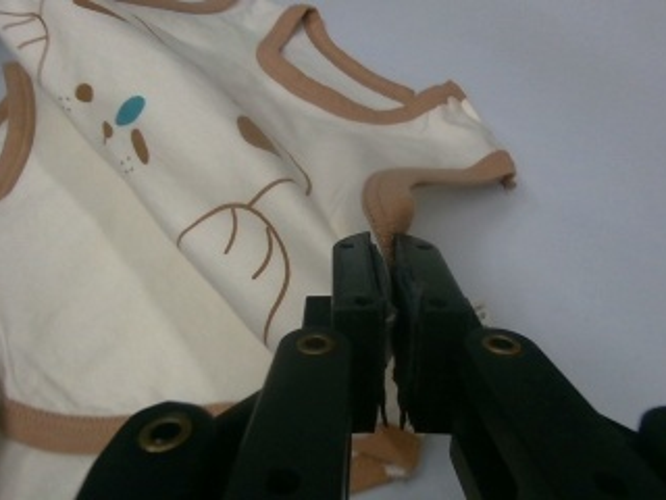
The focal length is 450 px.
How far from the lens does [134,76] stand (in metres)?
0.168

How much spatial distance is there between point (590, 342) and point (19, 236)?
24.3 cm

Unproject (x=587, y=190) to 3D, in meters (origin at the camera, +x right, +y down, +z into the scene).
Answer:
(0.114, -0.027, 0.201)

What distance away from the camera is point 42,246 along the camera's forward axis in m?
0.201

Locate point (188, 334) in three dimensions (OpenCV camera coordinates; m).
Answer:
(-0.056, 0.033, 0.176)

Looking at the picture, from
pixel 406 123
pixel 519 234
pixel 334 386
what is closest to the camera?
pixel 334 386

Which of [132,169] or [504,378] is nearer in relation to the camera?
[504,378]

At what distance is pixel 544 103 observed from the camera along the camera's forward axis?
231 millimetres

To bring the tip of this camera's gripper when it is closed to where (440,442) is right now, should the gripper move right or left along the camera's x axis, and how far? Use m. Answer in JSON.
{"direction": "right", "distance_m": 0.026}

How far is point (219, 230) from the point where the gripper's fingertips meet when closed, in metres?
0.063

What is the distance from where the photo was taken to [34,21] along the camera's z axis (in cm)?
18.7

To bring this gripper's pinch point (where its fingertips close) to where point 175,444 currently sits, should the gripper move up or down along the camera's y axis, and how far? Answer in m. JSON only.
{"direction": "down", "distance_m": 0.018}

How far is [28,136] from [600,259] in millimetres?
283

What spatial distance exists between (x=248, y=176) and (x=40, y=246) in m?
0.114

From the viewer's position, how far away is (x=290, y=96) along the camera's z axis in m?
0.237

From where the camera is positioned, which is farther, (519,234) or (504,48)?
(504,48)

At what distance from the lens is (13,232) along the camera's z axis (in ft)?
0.674

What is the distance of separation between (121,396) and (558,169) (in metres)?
0.208

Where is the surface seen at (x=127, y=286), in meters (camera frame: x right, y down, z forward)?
(-0.085, 0.015, 0.189)

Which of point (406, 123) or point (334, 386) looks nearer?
point (334, 386)

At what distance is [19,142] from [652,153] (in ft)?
1.034

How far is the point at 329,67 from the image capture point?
0.255 meters

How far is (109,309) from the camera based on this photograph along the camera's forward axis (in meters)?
0.184

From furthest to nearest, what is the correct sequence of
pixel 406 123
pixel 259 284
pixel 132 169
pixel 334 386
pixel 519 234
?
1. pixel 406 123
2. pixel 519 234
3. pixel 132 169
4. pixel 259 284
5. pixel 334 386

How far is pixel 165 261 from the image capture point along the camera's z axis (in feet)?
0.637

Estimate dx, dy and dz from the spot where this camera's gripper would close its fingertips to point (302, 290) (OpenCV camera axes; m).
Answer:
(-0.019, 0.006, 0.027)

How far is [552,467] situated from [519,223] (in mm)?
160
